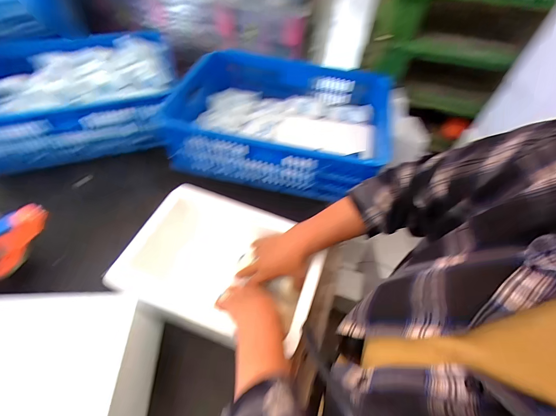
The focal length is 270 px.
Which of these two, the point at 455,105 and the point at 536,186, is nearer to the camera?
the point at 536,186

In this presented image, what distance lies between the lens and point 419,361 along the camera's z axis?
228 mm

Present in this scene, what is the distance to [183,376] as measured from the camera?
55.4 cm

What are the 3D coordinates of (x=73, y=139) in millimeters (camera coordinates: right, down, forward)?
(-584, -195, 769)

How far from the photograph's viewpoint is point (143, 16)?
994mm

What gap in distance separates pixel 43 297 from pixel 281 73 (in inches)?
34.26

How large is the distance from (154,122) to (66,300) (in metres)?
0.56

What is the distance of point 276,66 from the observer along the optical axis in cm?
89.7

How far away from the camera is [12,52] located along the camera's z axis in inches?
33.84

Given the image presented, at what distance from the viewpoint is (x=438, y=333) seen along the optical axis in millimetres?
219

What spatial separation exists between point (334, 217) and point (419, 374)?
0.25 m

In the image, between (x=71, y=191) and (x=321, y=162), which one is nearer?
(x=321, y=162)

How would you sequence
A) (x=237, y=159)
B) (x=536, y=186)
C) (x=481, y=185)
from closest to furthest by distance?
1. (x=536, y=186)
2. (x=481, y=185)
3. (x=237, y=159)

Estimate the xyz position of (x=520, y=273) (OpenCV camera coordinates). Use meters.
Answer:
(0.169, 0.045, 0.188)

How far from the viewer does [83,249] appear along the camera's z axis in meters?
0.75

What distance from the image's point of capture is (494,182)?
0.27 meters

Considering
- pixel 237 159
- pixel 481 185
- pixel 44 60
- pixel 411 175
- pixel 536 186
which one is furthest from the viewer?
pixel 44 60

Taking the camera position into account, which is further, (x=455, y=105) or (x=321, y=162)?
(x=455, y=105)

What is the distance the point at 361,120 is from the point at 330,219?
56.8cm

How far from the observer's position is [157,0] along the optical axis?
943 mm

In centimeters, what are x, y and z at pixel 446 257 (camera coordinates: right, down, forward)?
(16.8, 5.0, 26.8)

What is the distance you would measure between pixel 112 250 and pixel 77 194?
18.2cm

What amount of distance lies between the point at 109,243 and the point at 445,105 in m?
1.14
